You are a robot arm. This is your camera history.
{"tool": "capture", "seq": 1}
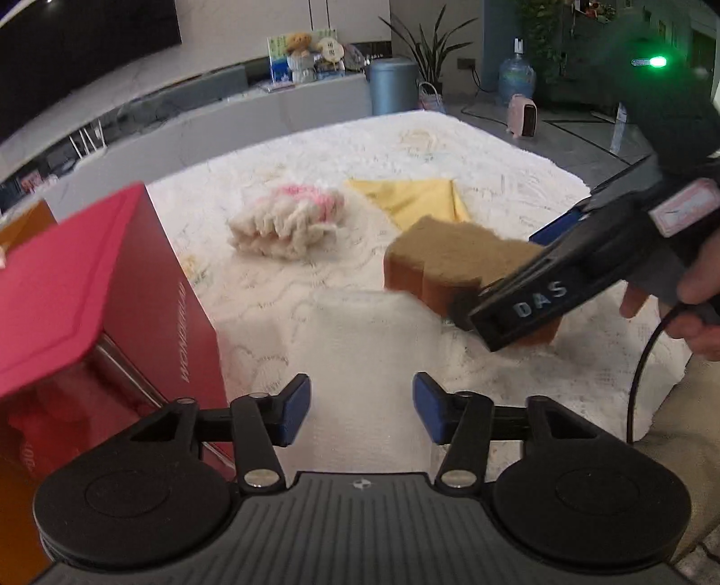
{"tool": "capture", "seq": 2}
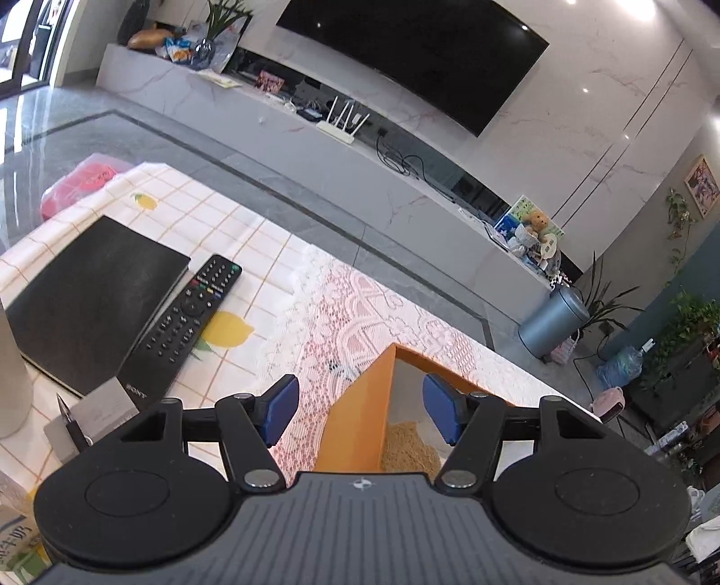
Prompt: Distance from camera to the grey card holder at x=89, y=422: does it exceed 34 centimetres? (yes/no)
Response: no

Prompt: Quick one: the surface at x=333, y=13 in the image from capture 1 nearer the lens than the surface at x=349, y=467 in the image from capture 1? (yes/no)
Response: no

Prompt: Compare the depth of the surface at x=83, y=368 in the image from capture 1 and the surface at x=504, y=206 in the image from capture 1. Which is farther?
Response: the surface at x=504, y=206 in the image from capture 1

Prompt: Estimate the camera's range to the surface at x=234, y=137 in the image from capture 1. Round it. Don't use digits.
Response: one hundred thirty-six centimetres

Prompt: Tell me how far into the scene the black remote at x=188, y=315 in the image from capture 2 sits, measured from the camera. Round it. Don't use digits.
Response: twenty-nine centimetres

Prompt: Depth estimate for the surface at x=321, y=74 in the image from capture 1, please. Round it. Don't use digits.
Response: one hundred forty-two centimetres

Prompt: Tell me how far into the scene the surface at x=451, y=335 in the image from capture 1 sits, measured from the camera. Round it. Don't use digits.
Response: twenty centimetres

